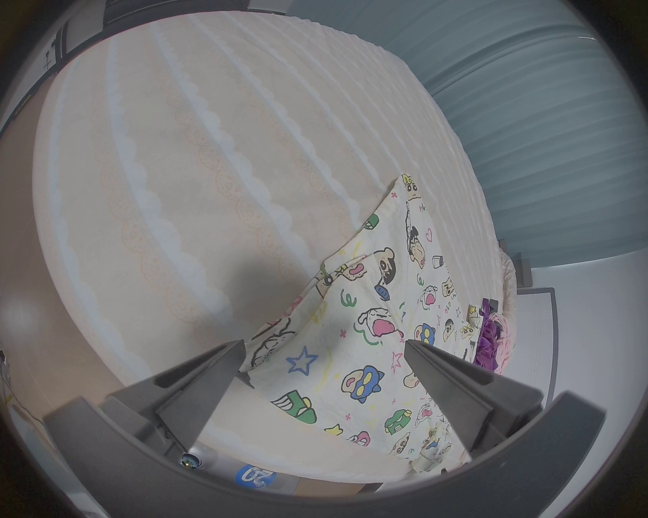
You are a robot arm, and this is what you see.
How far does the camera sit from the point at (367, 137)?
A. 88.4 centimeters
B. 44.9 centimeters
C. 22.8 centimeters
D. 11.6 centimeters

C.

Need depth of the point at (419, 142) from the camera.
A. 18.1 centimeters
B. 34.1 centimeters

B.

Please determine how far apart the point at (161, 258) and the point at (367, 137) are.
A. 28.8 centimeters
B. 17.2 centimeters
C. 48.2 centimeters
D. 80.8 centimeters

A.

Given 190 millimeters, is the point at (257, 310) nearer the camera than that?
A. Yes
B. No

A.

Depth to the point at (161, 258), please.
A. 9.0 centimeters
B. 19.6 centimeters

A.

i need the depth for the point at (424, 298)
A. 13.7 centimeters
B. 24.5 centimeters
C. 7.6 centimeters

B.

